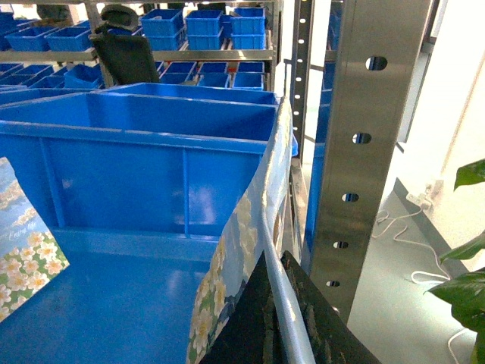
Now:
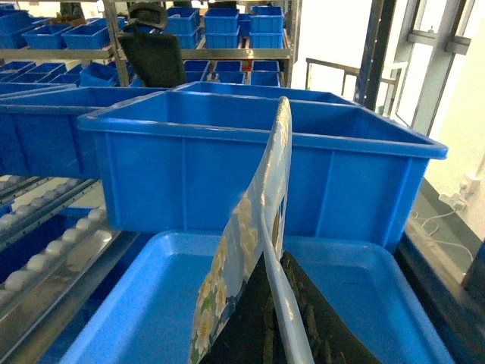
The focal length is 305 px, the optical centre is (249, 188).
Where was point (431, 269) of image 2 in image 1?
hidden
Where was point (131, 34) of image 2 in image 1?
[102, 36]
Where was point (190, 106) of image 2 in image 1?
[112, 108]
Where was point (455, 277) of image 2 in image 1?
hidden
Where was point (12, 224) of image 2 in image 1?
out of view
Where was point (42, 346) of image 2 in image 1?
out of view
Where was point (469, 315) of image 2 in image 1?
hidden
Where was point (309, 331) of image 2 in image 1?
on the gripper
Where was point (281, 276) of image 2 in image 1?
on the gripper
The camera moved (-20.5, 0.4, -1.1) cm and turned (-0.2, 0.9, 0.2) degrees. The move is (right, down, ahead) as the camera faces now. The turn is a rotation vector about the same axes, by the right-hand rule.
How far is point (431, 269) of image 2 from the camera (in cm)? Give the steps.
Match in image 1: hidden, so can't triangulate
Depth ≈ 40.2 cm
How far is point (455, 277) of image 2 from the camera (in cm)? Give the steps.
Match in image 1: hidden, so can't triangulate
Depth ≈ 39.1 cm
